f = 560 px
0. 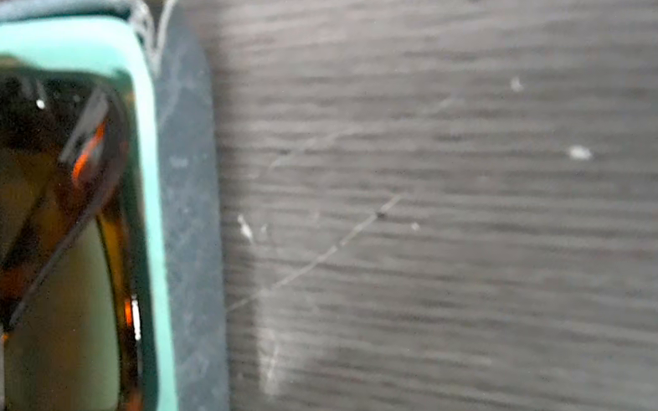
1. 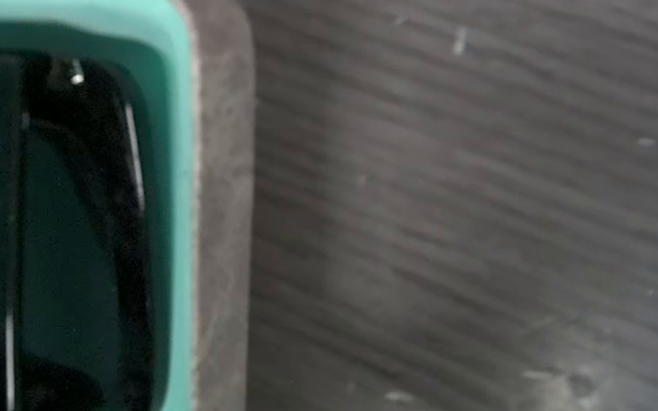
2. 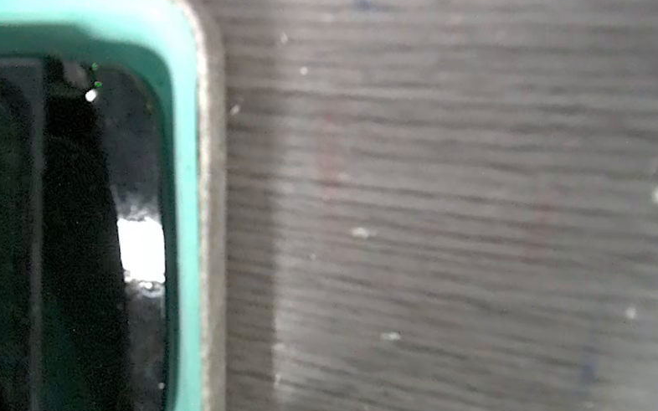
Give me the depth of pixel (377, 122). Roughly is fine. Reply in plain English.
The z-distance from the camera to pixel (377, 122) is 8 cm.
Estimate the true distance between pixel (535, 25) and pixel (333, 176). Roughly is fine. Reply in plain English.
The distance separating pixel (535, 25) and pixel (333, 176) is roughly 3 cm.
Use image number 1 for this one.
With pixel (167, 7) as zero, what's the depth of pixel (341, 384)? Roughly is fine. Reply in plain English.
How much farther pixel (341, 384) is than pixel (167, 7) from the camera: 4 cm.
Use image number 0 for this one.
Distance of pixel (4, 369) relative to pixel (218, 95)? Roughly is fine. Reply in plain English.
A straight line from pixel (218, 95) to pixel (4, 369) would be 6 cm long.
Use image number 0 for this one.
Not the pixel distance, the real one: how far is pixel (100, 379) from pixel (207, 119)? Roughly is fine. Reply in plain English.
The direct distance between pixel (100, 379) and pixel (207, 119) works out to 4 cm.
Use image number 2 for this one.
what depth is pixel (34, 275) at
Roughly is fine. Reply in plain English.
Relative to the camera, pixel (34, 275) sits at a depth of 8 cm.
